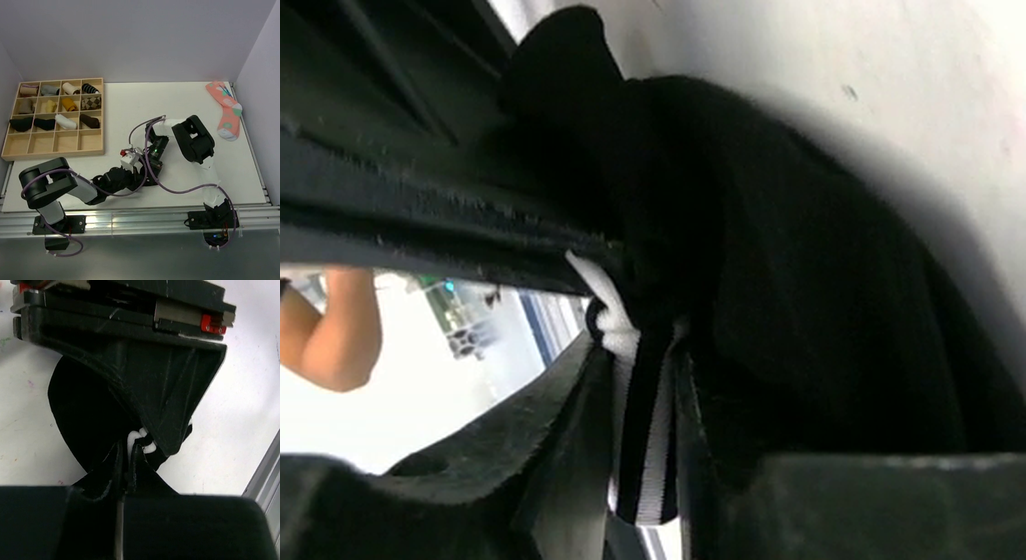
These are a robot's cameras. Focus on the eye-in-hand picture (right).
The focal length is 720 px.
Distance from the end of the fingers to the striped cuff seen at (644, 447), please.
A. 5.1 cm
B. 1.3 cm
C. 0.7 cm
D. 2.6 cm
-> D.
